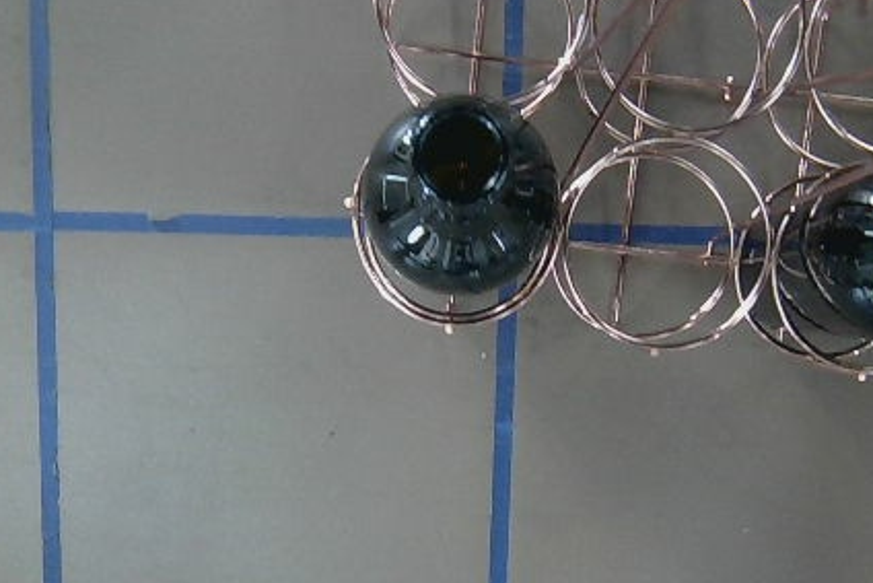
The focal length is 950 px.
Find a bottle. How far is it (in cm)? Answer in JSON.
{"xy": [458, 209], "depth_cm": 25.1}
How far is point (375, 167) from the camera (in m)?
0.34
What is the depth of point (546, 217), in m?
0.34
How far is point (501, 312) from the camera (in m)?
0.45
